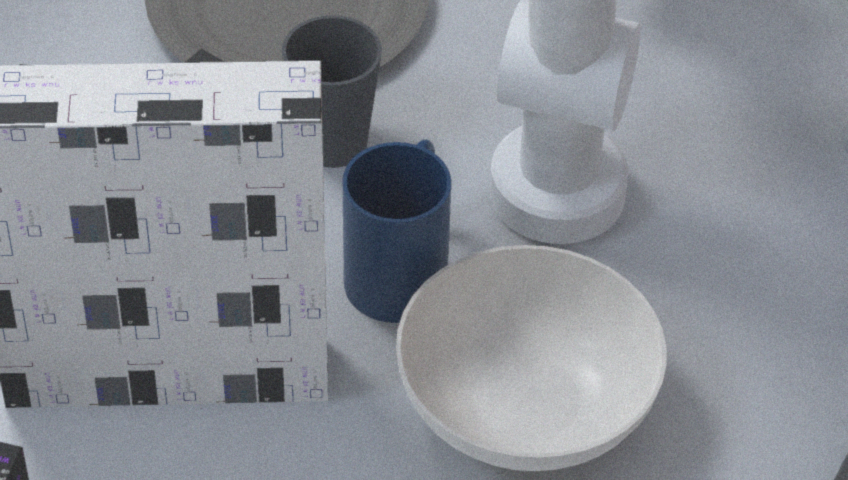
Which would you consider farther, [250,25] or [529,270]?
[250,25]

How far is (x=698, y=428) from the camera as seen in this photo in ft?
5.227

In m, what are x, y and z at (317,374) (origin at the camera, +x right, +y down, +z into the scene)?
(-0.074, 0.093, 1.579)

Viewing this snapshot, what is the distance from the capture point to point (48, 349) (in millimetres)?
1546

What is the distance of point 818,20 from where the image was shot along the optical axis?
6.133 ft

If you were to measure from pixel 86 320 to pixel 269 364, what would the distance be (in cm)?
13.1

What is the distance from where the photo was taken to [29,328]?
152.9 centimetres

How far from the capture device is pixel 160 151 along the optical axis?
140.5cm

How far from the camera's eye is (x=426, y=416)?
152.3 cm

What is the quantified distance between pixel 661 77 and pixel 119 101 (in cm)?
56.8

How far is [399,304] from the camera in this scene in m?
1.635

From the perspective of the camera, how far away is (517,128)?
173.9cm

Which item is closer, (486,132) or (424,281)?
(424,281)

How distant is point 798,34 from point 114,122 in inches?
27.09

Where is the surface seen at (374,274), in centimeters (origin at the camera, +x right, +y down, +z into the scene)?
(-3.5, 2.4, 161.5)

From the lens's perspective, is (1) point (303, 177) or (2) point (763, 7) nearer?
(1) point (303, 177)

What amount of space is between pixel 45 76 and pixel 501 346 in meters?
0.404
